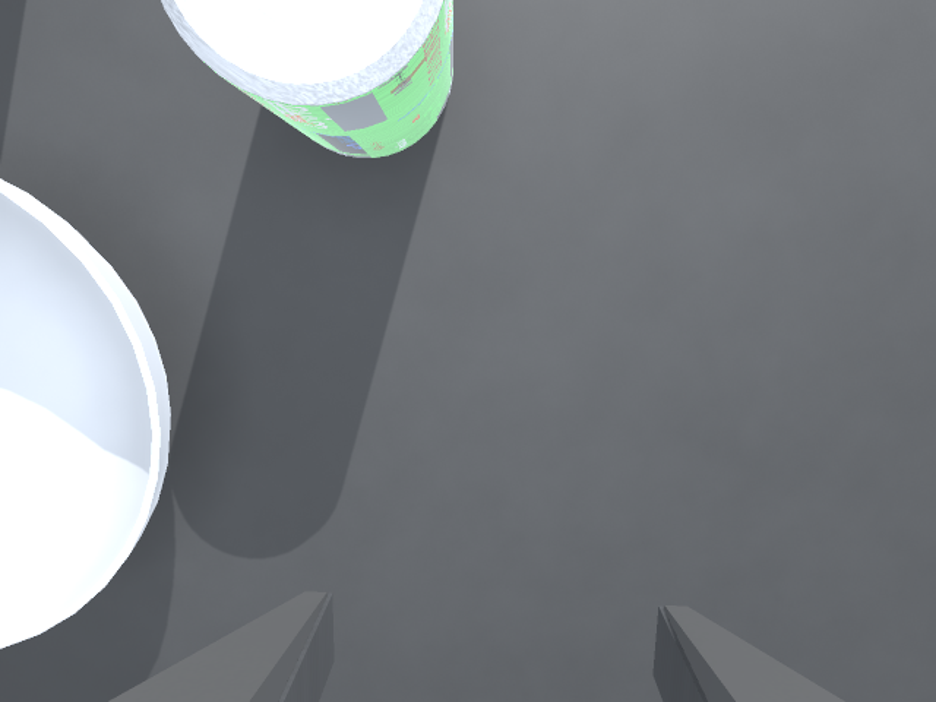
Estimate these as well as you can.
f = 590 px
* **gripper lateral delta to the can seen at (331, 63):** left: 0.040 m
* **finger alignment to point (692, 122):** right: 0.086 m / up: 0.125 m
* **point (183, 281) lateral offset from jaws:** left: 0.137 m
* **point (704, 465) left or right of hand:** right
